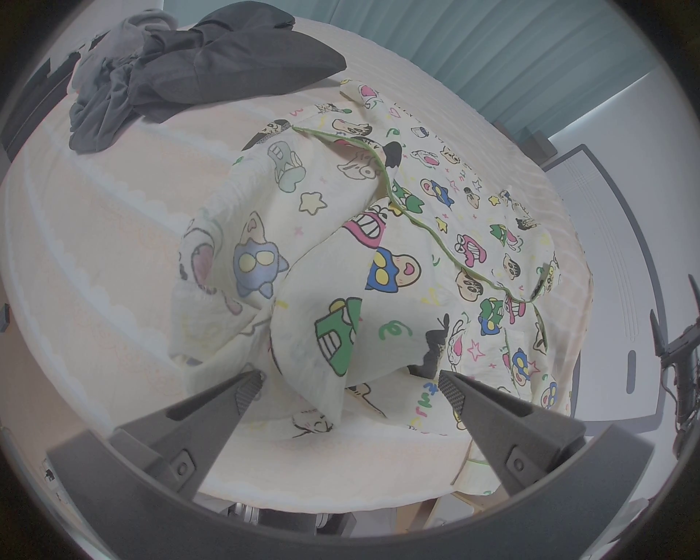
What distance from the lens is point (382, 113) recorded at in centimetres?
16.4

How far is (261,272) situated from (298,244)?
31 millimetres

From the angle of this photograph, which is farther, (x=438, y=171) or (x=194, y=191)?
(x=438, y=171)

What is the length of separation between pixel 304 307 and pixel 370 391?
0.073 meters

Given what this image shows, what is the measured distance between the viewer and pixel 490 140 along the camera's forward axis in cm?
52.0

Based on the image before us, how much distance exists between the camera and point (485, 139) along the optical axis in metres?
0.478

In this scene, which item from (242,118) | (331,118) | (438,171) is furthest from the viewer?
(438,171)

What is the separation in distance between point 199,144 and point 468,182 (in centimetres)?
37.9

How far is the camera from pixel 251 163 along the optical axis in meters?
0.109

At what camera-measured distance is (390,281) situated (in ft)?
0.481

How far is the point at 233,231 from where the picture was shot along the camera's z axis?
0.330ft

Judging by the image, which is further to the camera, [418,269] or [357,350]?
[418,269]

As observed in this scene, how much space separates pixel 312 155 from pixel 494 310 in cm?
27.2

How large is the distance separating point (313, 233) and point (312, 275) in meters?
0.040

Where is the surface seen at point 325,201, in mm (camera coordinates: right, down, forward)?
(-18, -61, 140)

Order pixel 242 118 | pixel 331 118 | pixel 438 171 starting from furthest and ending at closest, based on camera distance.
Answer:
pixel 438 171 → pixel 331 118 → pixel 242 118

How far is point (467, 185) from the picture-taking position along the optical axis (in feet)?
0.875

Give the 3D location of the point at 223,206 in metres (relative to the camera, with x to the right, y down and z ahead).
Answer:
(-0.071, -0.041, 0.091)

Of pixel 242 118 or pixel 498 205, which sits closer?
pixel 242 118

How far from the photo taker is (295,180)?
0.144 metres

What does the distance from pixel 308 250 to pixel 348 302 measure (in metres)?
0.046

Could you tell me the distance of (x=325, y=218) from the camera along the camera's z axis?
0.449ft

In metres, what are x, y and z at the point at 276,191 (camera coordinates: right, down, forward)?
(-0.057, -0.069, 0.135)
